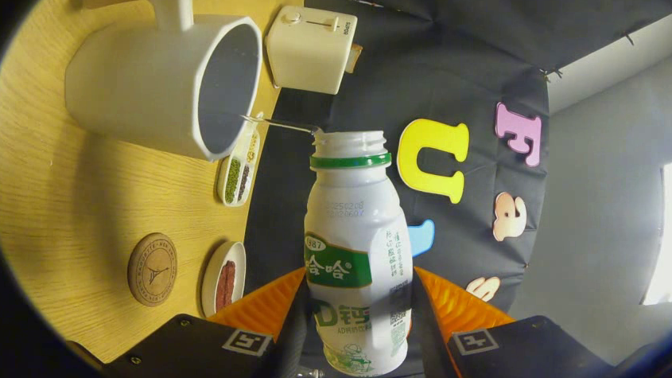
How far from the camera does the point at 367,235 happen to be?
0.342ft

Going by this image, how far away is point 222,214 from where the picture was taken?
1.474ft

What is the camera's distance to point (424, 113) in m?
0.90

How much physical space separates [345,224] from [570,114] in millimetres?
2366

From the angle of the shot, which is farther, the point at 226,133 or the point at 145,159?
the point at 145,159

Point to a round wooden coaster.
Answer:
(153, 269)

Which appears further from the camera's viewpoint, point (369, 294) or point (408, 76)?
point (408, 76)

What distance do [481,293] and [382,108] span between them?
953mm

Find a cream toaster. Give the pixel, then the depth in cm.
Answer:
(311, 48), 49.6 cm

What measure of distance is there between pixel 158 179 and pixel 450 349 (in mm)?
267

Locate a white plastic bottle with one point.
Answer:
(355, 247)

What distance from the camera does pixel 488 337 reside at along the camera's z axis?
6.3 cm

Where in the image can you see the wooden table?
[88, 206]

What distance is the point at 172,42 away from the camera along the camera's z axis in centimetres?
7.5

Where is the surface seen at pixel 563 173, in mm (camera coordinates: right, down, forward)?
(1731, -89, 1438)

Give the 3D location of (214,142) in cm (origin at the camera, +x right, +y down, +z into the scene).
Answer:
(-6.7, -2.8, 12.9)

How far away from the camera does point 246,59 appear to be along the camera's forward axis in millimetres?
141

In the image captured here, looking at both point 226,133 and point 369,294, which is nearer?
point 369,294

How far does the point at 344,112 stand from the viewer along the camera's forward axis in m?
0.85

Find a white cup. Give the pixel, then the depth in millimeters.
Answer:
(168, 83), 79 millimeters

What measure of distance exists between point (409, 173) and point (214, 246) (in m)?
0.68

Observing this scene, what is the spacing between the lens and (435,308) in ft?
0.32
